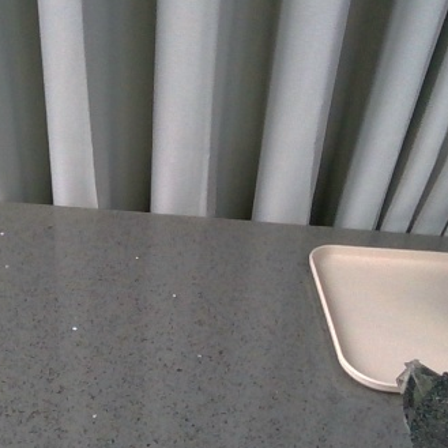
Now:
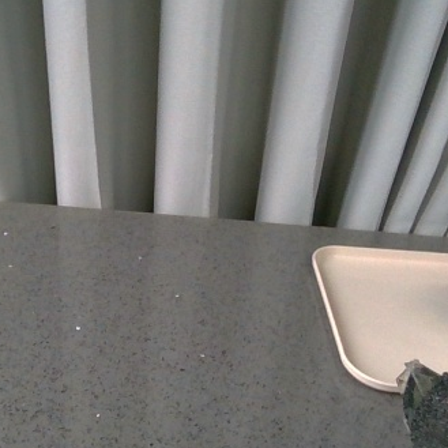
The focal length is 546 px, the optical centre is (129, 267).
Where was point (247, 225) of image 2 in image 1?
[244, 224]
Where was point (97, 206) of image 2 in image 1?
[93, 206]
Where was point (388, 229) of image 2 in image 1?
[385, 228]
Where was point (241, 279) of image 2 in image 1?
[238, 279]
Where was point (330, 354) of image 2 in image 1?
[327, 354]
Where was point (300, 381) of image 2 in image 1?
[297, 381]
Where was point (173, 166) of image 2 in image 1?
[170, 166]
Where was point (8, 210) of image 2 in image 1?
[5, 210]
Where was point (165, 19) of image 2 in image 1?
[161, 18]
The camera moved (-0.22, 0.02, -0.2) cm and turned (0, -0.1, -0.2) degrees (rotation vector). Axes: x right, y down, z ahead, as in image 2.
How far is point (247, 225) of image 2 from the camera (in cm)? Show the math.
Match in image 1: (244, 224)
Lens distortion: small
Corrected for the turn = (244, 224) rotated by (0, 0.1, 0.2) degrees = (245, 224)
Shift in x = 245 - 247 = -2 px, too small to triangulate
Estimated depth ~ 68.4 cm
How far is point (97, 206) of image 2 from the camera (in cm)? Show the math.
Match in image 1: (93, 206)
Lens distortion: small
Corrected for the turn = (93, 206) rotated by (0, 0.1, 0.2) degrees = (94, 206)
Shift in x = 94 - 97 = -3 px, too small to triangulate
Estimated depth ~ 71.1 cm
